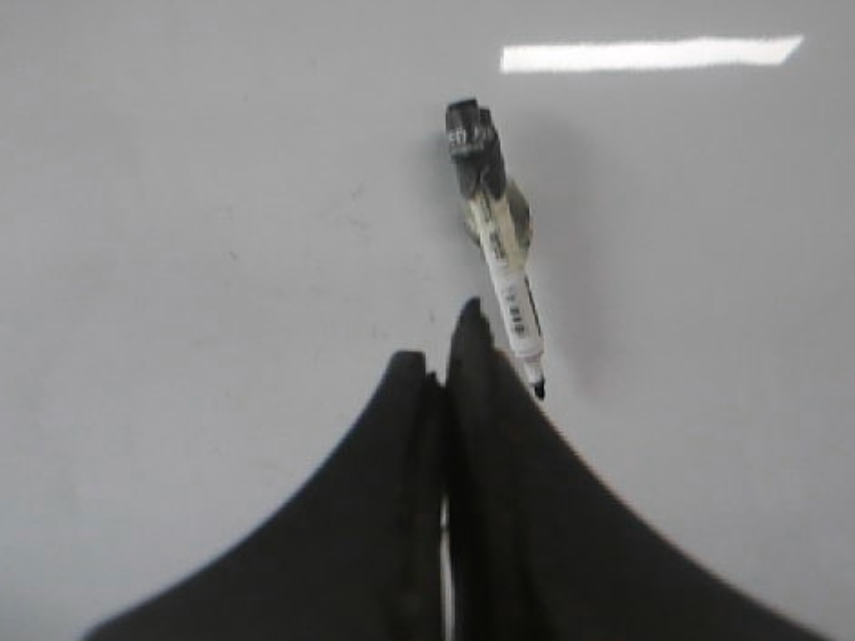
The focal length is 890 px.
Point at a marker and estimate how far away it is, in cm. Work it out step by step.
Position in the image: (497, 219)
Opposite edges: (468, 101), (542, 398)
Size in the image = √((542 − 468)² + (398 − 101)²) = 306 px
True size ≈ 13.7 cm
Depth = focal length × true size / size in the image = 890 × 13.7 / 306 = 39.8 cm
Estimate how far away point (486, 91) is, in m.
0.390
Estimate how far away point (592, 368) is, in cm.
40.6
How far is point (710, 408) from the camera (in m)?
0.409
